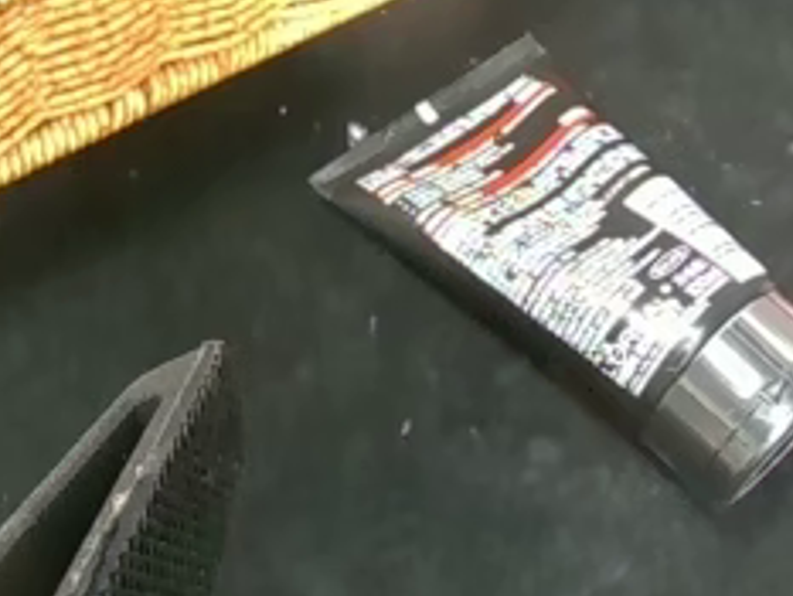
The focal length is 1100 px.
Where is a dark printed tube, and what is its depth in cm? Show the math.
Pixel: (505, 189)
Edge pixels: (521, 345), (676, 187)
Size in the image = √((676 − 521)² + (345 − 187)²) = 221 px
Physical size ≈ 5.2 cm
Distance from the camera = focal length × physical size / size in the image = 1100 × 5.2 / 221 = 25.9 cm
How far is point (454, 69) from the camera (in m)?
0.291
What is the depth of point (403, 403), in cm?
26.0
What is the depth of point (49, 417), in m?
0.238
